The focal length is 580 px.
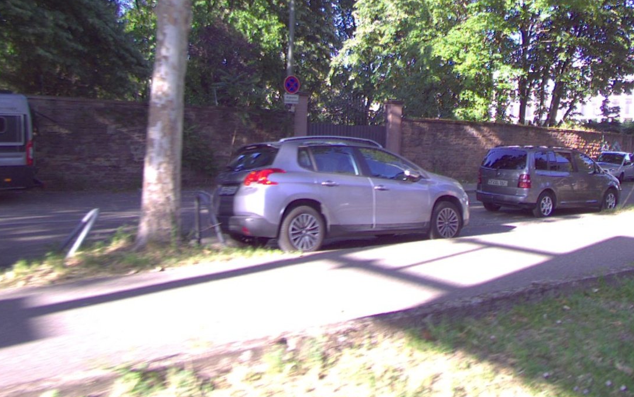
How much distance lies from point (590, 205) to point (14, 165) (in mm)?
14592

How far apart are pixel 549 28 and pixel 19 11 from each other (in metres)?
25.3

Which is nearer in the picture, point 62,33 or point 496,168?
point 496,168

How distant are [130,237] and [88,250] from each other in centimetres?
48

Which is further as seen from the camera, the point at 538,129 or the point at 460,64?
the point at 538,129

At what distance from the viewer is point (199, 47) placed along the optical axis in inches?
1272

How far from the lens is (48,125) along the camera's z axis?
16598 mm

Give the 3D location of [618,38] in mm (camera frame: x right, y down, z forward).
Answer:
(15234, -7709, 27822)

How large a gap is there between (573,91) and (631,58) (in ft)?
28.6

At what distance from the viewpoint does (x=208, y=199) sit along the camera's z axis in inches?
294

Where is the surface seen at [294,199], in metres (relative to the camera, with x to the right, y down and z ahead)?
(-0.28, 0.01, 7.65)

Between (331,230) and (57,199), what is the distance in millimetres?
10092

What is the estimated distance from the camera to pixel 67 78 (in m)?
22.8

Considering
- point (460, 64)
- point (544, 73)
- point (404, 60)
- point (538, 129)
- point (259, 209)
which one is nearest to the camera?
point (259, 209)

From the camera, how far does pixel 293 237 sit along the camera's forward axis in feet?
24.4

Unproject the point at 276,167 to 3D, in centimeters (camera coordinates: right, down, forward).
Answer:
(-50, -39, 743)

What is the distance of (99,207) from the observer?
22.4 feet

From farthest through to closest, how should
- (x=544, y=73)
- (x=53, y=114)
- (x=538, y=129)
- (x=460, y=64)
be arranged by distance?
(x=544, y=73) → (x=538, y=129) → (x=460, y=64) → (x=53, y=114)

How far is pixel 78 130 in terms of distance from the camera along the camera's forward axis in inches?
669

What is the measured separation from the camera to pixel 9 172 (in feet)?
46.0

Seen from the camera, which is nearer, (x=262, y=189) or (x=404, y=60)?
(x=262, y=189)

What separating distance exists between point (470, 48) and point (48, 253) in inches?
894

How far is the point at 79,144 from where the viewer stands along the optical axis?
17023 mm
